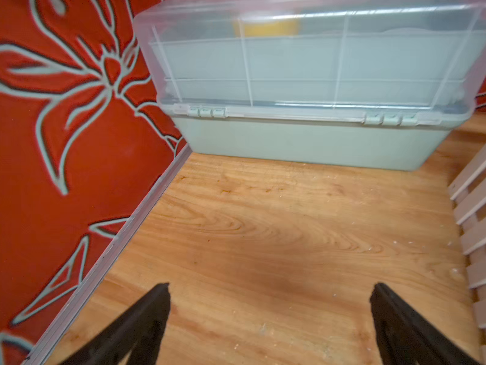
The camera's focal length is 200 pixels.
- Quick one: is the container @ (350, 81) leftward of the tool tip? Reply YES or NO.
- NO
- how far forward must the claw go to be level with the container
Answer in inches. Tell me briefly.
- Close to 7.9 inches.
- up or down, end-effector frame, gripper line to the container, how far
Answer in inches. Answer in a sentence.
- Go 2.9 inches up.
